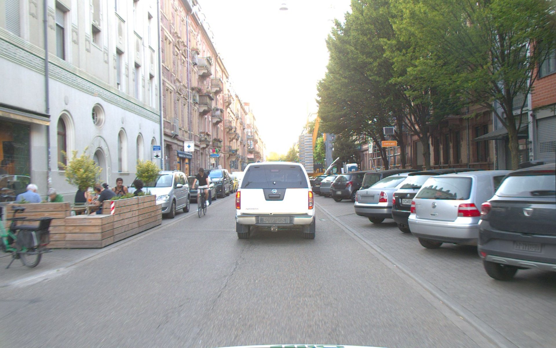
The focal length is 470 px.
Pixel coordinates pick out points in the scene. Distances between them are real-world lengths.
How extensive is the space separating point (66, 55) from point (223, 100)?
4903 centimetres

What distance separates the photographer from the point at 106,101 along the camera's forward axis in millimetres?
21124

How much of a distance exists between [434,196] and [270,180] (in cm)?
399

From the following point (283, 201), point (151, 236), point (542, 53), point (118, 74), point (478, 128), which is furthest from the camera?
point (478, 128)

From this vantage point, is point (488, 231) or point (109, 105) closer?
point (488, 231)

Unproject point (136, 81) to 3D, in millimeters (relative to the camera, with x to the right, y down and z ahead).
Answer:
(-8085, -4713, 25818)

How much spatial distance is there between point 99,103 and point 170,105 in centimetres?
1293

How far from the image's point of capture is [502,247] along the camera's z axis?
19.3 feet

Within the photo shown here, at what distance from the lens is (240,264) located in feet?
26.1

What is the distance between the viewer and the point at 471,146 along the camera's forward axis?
29719 millimetres

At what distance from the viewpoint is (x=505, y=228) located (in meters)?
5.97

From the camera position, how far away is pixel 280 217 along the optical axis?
10.0 metres

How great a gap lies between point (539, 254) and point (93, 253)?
7477 mm

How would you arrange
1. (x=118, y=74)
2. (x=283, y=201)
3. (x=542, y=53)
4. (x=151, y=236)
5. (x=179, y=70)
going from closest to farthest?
(x=283, y=201) → (x=151, y=236) → (x=542, y=53) → (x=118, y=74) → (x=179, y=70)

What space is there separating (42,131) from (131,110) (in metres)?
9.58

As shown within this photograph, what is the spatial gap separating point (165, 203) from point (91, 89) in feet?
22.3

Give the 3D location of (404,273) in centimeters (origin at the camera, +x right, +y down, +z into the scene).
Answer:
(186, 149, 713)

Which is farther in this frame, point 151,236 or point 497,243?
point 151,236

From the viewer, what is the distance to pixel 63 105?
55.4ft

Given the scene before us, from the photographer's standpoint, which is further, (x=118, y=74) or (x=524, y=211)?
(x=118, y=74)

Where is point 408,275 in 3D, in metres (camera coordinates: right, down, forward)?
(1.90, 1.50, 7.06)

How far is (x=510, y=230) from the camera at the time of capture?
5.82m

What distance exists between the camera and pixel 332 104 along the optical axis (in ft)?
111
